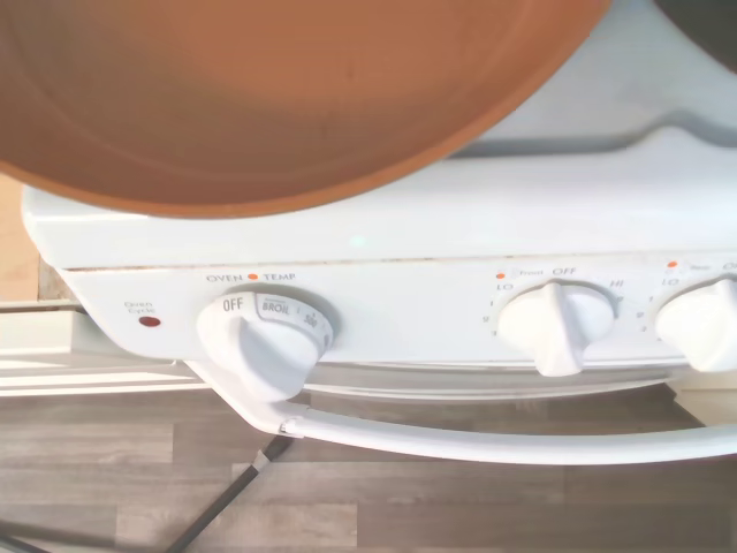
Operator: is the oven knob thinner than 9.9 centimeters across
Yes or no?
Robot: Yes
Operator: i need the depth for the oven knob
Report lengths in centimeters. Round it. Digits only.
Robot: 29
